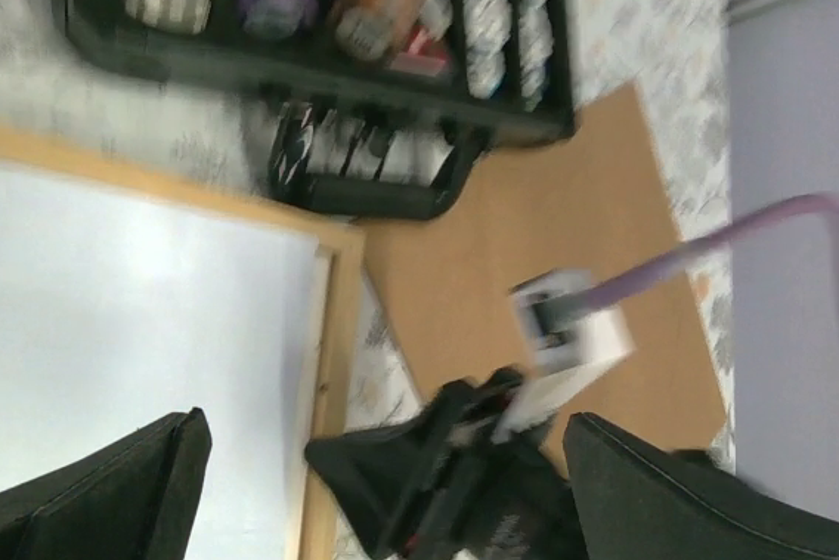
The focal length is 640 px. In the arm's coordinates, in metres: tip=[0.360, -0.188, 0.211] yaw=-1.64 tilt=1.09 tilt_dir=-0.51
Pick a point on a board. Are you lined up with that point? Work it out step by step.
Board: at (14, 303)
Where the gripper would land if lowered straight down: (120, 395)
Gap right in the picture ≈ -0.047 m
Gap up in the picture ≈ 0.041 m
Picture right, in the arm's axes = (cos(yaw), sin(yaw)) = (cos(-1.64), sin(-1.64)) = (-0.069, -0.998)
Picture up, in the arm's axes = (-sin(yaw), cos(yaw)) = (0.998, -0.069)
Move = gap right × picture right + gap up × picture up = -0.047 × (-0.069, -0.998) + 0.041 × (0.998, -0.069) = (0.044, 0.044) m
Goal = tip + move = (0.360, -0.188) + (0.044, 0.044) = (0.404, -0.144) m
Length of the move = √(0.044² + 0.044²) = 0.062 m
Lined up (within 0.02 m)? 0.062 ≥ 0.02, so no
